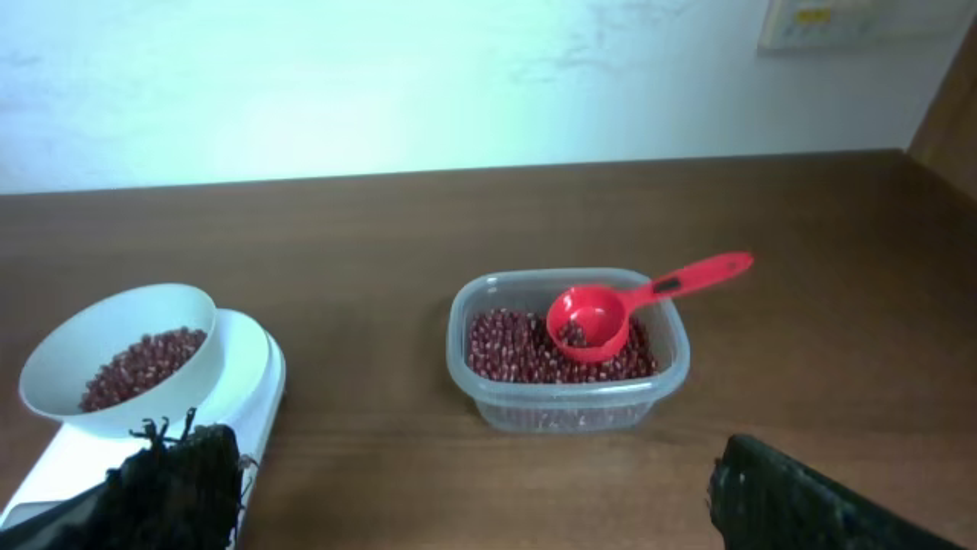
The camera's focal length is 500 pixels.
State the distance between the gripper fingertips and the scoop located at x=599, y=306. Report lengths in centimeters.

30.2cm

Determine the left-right offset of the bowl located at x=150, y=310 from the fingertips. Report lengths in centimeters.

26.6cm to the left

Sideways distance, fingertips to the scale located at x=77, y=460 in centimeters?

28.4cm to the left

Checking: how far is the bowl located at x=150, y=310 from my camera right now in centimeters?

38.9cm

